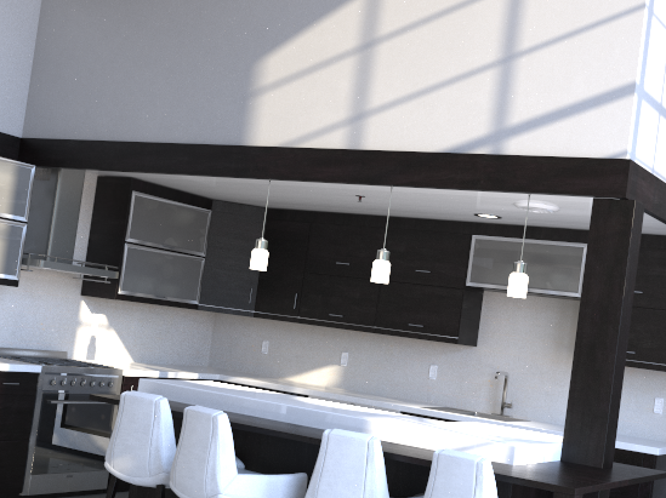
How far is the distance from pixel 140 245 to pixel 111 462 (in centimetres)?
308

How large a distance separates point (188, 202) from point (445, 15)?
131 inches

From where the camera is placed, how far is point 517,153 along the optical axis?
5594mm

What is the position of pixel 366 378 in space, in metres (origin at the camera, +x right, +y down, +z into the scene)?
(0.27, 1.04, 8.60)

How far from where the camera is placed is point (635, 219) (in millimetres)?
5220

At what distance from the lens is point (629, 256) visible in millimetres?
5184

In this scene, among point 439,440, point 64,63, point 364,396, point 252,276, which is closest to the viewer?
point 439,440

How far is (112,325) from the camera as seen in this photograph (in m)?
8.53

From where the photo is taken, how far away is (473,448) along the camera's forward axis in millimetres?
4880

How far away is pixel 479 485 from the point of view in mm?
4261

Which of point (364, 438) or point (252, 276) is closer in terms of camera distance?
point (364, 438)

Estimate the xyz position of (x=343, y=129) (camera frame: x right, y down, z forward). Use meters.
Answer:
(0.07, -0.69, 6.21)

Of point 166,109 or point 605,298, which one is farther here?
point 166,109

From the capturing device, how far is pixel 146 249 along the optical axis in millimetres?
8257

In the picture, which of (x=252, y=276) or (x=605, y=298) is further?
(x=252, y=276)

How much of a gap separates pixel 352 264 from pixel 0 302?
258 cm

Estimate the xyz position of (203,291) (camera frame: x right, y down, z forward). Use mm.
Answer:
(-1046, 348, 8822)

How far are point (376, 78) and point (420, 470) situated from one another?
7.58 feet

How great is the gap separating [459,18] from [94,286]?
12.1 ft

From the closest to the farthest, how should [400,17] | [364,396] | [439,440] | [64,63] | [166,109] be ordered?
[439,440], [400,17], [166,109], [64,63], [364,396]

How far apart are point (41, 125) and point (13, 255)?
37.4 inches

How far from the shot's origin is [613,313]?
17.0 ft

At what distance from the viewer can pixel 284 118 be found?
21.2ft
